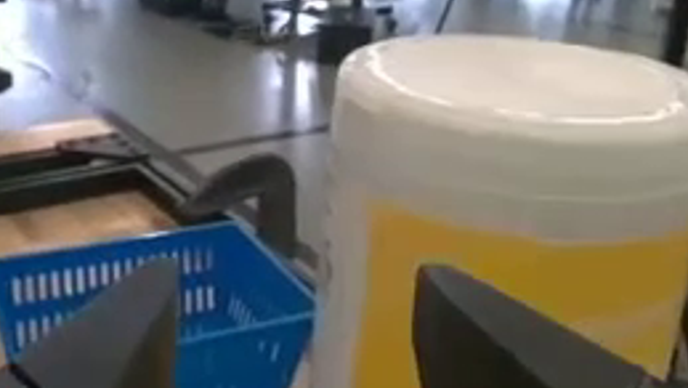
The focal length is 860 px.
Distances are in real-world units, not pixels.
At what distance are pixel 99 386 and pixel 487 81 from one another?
7.44 inches

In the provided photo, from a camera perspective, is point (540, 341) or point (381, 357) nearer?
point (540, 341)

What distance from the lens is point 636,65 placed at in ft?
0.871

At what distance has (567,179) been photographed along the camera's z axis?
0.216m

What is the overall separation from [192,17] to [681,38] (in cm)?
233.0

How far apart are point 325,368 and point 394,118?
0.294ft

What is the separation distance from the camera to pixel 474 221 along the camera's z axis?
22.2 cm

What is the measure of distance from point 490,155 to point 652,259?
0.166 ft

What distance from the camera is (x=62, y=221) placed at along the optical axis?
619 millimetres

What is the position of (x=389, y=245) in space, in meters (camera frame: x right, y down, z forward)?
(0.011, 0.014, 0.236)

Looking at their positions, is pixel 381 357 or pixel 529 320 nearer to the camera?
pixel 529 320

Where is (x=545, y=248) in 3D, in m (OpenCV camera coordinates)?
(0.048, 0.013, 0.221)

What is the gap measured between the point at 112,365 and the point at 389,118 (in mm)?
161

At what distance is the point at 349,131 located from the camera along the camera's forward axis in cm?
24.2

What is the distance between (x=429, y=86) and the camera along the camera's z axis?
23.4 centimetres

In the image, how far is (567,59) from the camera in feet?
0.880

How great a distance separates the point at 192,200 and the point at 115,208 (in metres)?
0.083

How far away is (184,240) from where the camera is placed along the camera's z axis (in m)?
0.504

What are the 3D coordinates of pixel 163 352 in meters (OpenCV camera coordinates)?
(-0.019, 0.017, 0.091)

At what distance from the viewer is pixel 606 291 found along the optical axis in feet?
0.745
